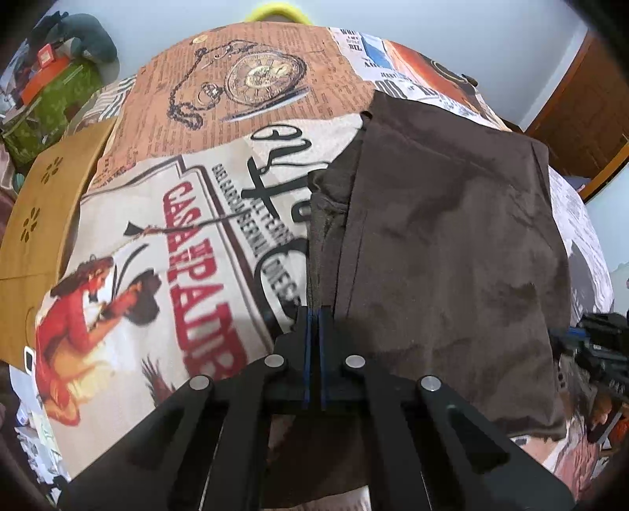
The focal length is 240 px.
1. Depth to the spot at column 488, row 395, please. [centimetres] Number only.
9.7
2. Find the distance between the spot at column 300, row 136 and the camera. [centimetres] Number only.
22.9
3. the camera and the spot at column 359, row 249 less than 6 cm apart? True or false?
false
